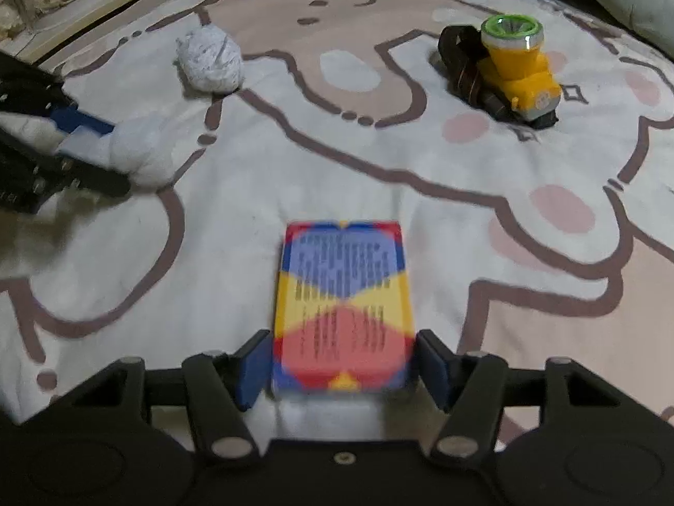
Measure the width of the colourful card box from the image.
5 cm

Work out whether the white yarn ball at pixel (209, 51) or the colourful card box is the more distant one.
the white yarn ball

